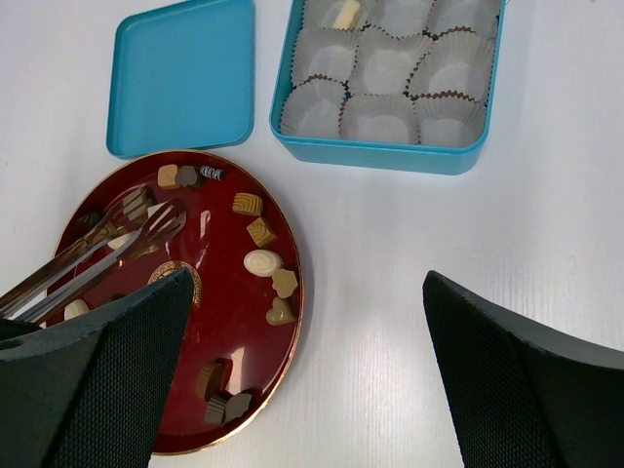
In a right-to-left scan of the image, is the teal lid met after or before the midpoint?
After
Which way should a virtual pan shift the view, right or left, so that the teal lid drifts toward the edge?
Right
